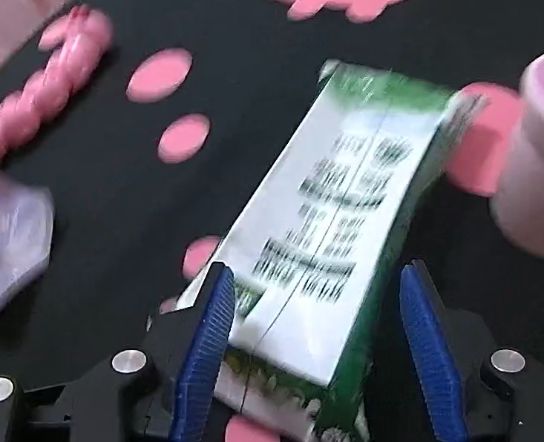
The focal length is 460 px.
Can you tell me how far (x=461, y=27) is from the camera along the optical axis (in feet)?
0.838

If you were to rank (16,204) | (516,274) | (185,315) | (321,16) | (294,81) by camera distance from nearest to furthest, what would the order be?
(185,315), (516,274), (16,204), (294,81), (321,16)

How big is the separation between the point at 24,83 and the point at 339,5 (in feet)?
0.823

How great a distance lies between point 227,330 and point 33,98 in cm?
22.5

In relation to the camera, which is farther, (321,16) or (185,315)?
(321,16)

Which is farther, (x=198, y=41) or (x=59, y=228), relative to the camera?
(x=198, y=41)

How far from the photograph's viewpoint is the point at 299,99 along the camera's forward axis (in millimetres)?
239

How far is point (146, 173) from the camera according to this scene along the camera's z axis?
22.8cm

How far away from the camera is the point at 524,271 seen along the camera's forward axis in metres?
0.158

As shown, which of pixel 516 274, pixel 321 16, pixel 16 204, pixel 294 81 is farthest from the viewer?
pixel 321 16

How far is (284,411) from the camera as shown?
131 millimetres

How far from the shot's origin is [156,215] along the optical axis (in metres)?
0.210

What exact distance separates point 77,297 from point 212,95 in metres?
0.135

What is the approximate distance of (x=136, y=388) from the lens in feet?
0.254

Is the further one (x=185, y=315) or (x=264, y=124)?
(x=264, y=124)

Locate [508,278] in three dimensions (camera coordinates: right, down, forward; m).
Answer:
(0.088, 0.024, 0.157)

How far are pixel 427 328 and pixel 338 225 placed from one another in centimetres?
6.2

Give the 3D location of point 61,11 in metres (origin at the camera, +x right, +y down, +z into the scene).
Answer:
(-0.219, -0.202, 0.394)

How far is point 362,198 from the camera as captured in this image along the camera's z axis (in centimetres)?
15.5

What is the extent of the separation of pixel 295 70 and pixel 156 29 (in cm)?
13.4

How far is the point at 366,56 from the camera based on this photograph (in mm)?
252

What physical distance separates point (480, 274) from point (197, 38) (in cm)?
24.0

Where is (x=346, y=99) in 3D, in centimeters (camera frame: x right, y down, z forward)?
(3.1, -5.1, 18.5)
